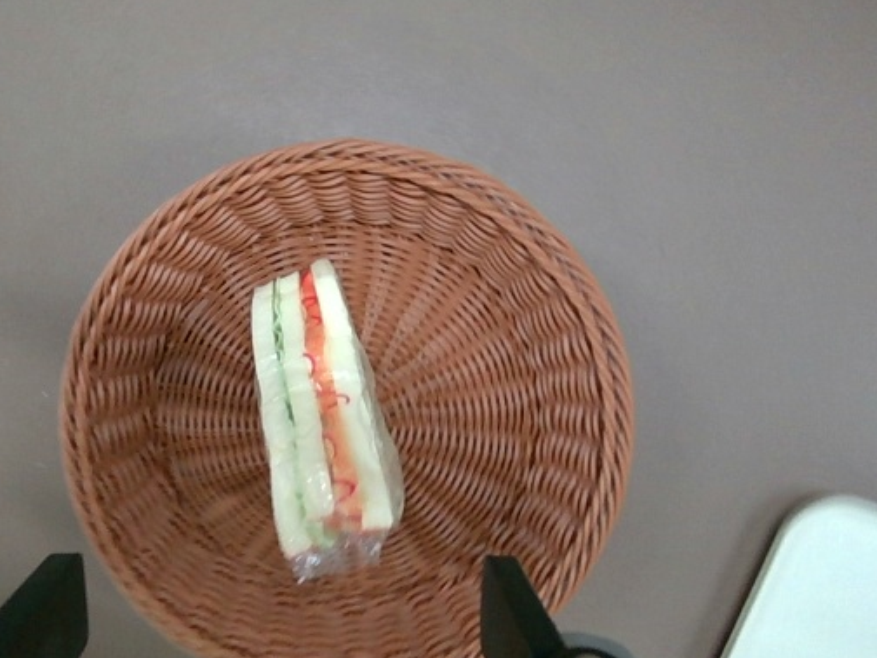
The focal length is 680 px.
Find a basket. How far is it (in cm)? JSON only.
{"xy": [486, 328], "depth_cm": 37.6}
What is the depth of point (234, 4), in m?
0.369
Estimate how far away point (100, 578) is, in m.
0.418
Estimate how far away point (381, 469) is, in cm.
28.8
